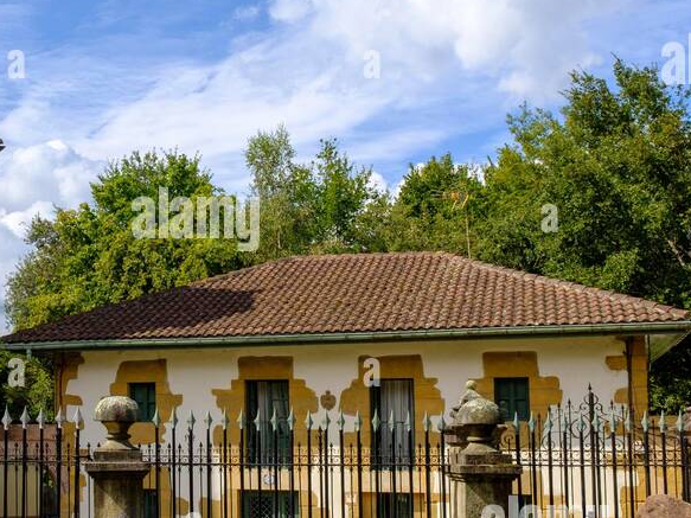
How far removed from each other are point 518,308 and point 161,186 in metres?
23.1

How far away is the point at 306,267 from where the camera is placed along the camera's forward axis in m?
26.8

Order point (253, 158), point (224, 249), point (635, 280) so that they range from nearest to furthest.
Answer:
point (635, 280) < point (224, 249) < point (253, 158)

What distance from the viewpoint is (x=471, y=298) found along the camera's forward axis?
23.7 metres

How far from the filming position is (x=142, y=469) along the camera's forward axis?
9942mm

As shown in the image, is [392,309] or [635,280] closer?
[392,309]

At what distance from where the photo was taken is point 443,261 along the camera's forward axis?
26.4m

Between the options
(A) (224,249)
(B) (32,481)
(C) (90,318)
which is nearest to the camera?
(B) (32,481)

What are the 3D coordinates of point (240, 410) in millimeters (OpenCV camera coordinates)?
(-1939, 2792, 22977)

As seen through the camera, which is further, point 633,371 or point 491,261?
point 491,261

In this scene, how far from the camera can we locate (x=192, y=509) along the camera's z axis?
9.81 meters

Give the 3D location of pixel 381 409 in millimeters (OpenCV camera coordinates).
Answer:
(627, 2725, 22893)

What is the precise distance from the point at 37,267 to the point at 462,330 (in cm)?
3090

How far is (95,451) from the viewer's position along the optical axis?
10129 mm

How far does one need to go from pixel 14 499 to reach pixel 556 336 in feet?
31.5

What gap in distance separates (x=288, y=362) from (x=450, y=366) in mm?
2920

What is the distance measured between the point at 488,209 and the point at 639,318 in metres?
23.4

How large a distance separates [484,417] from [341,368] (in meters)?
12.4

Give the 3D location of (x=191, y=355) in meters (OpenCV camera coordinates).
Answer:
(-2.86, 1.78, 23.12)

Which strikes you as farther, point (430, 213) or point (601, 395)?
point (430, 213)

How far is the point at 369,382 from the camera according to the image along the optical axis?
897 inches

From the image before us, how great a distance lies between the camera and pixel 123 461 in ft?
32.4

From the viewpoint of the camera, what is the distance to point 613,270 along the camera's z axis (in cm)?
3225
